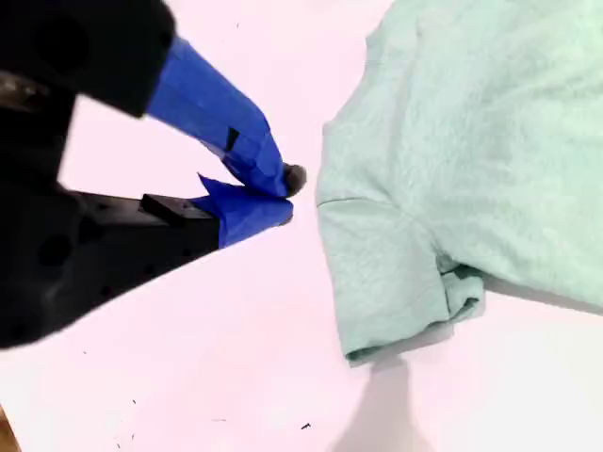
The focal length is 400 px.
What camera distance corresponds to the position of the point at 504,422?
11.9cm

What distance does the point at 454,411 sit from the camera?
128 millimetres

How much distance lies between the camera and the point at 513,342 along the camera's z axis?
126mm

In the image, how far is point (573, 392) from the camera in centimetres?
11.3

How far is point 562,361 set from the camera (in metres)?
0.117

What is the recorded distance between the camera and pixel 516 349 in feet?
0.409

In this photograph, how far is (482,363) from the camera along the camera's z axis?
12.9cm

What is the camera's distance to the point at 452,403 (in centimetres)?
12.9
